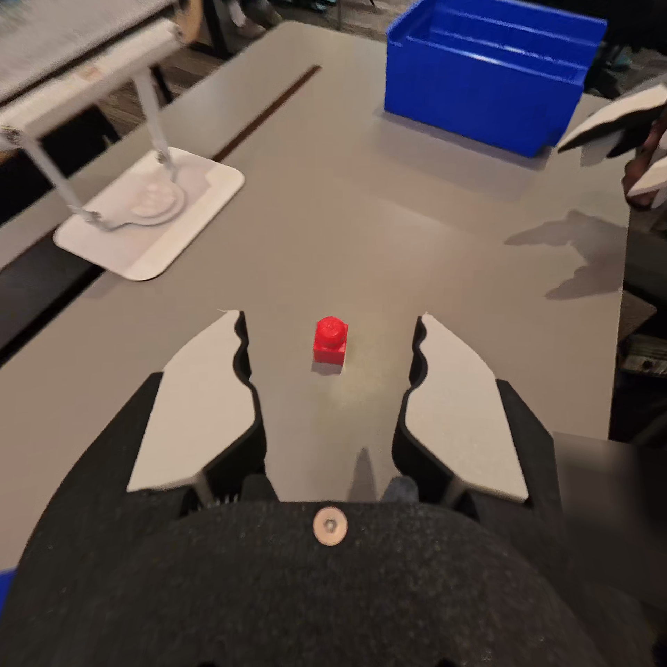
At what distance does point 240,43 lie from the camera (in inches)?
84.43

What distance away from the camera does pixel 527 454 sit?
2.60 inches

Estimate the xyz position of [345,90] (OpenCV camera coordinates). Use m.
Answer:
(0.022, -0.459, 0.529)

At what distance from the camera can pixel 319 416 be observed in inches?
10.96

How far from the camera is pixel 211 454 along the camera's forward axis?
64mm

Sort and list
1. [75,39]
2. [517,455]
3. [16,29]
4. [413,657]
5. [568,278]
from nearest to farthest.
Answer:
1. [413,657]
2. [517,455]
3. [16,29]
4. [75,39]
5. [568,278]

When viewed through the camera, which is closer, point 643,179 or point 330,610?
point 330,610

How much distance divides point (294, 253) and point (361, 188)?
155 mm

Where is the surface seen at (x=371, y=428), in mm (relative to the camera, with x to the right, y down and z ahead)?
(37, 93, 274)

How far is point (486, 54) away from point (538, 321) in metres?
0.531

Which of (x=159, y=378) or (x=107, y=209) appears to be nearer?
(x=159, y=378)

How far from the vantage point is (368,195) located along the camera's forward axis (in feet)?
1.345

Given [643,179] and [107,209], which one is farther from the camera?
[107,209]

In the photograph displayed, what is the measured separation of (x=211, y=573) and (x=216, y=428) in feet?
0.104

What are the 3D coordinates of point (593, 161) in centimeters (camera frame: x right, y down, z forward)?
(29.0, -19.1, 31.2)

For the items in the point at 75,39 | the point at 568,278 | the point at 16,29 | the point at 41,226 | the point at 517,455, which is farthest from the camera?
the point at 41,226

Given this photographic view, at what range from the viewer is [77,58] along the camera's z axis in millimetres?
238

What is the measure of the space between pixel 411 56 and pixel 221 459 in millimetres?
578

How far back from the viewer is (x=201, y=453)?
2.54 inches

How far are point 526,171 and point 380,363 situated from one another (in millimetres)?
401

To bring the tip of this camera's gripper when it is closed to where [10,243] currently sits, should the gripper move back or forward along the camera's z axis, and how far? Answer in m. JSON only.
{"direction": "forward", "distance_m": 0.222}

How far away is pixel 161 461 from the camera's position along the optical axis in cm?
6.3

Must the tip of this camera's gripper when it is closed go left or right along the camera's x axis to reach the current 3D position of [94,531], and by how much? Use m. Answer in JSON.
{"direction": "left", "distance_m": 0.043}

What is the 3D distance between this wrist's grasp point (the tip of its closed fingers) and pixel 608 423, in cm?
31.9

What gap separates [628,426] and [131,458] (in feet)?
1.556

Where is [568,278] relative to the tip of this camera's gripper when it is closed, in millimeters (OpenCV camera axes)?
(296, -59, 207)

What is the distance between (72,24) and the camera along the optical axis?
0.228 metres
